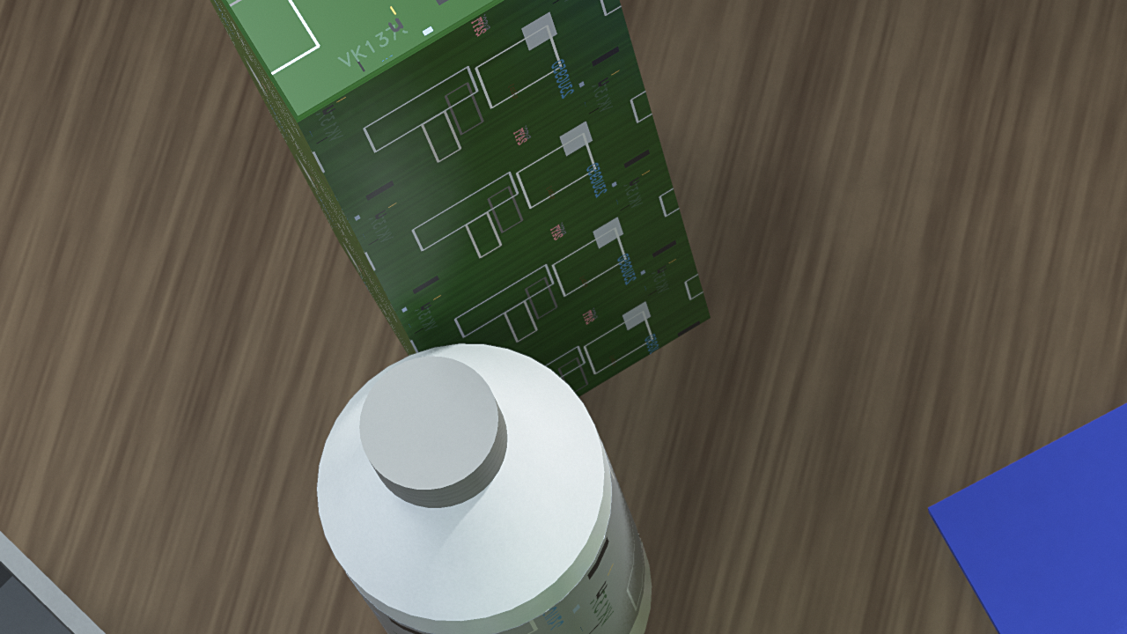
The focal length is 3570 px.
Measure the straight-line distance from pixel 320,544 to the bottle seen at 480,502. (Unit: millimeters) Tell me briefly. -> The actual distance between pixel 320,544 and the bottle seen at 480,502 is close to 132 millimetres.
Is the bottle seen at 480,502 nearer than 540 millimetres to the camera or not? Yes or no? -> no
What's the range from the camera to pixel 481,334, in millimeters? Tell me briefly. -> The z-distance from the camera to pixel 481,334 is 830 millimetres.
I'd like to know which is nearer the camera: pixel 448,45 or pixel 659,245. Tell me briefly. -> Between pixel 659,245 and pixel 448,45, the nearer to the camera turns out to be pixel 448,45.
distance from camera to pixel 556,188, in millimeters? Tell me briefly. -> From the lens, pixel 556,188 is about 785 millimetres away.
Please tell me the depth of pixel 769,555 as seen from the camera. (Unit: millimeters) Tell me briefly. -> The z-distance from the camera to pixel 769,555 is 875 millimetres.
